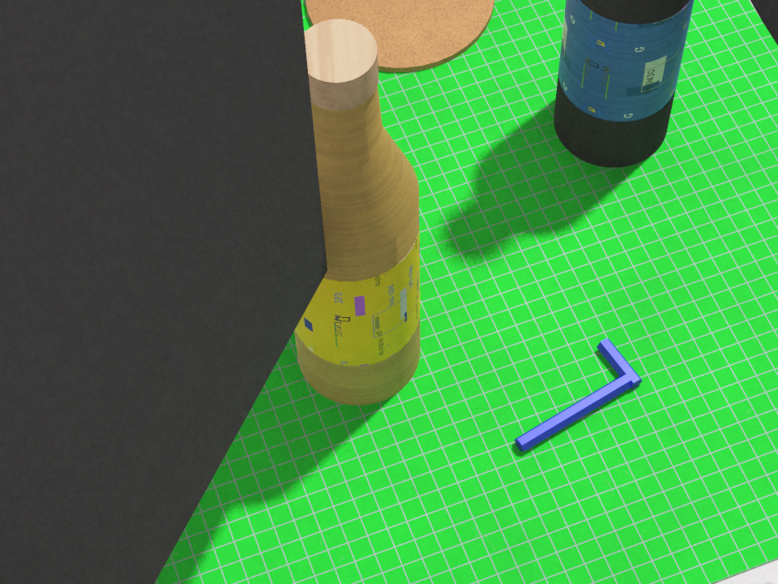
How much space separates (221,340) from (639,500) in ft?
0.85

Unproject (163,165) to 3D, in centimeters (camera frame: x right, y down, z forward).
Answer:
(-6.6, -3.7, 49.6)

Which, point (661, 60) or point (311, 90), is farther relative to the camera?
point (661, 60)

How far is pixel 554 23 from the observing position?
92.6cm

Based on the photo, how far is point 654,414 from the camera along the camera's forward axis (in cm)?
80.3

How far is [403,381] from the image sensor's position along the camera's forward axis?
807mm

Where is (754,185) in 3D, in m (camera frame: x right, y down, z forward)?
(0.188, -0.055, 0.868)

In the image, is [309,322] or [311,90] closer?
[311,90]

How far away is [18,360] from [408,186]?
0.27 metres

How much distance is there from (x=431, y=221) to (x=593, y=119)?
0.10 meters

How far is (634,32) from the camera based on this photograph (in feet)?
2.56

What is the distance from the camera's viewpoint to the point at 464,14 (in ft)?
3.03

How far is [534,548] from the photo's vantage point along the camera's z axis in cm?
76.9

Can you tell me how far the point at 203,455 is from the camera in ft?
2.08

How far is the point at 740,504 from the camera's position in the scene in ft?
2.55

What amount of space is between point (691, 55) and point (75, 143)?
1.780 ft

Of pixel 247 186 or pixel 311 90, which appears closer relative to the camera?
pixel 247 186

